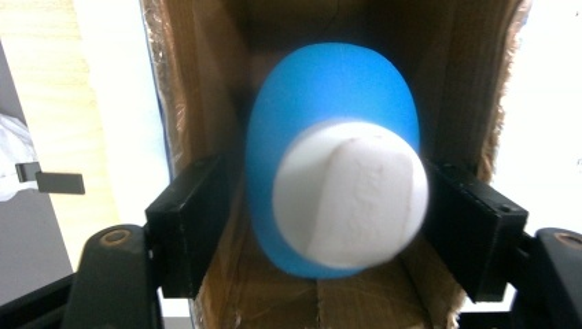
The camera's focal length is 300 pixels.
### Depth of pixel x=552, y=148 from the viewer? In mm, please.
Approximately 255 mm

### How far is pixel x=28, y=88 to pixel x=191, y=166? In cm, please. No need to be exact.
Approximately 28 cm

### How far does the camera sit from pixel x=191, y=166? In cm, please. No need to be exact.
Approximately 8 cm

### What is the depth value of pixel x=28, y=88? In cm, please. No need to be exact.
Approximately 26 cm

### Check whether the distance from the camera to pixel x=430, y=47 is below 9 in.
Yes

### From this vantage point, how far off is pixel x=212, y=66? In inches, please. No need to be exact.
Approximately 5 in

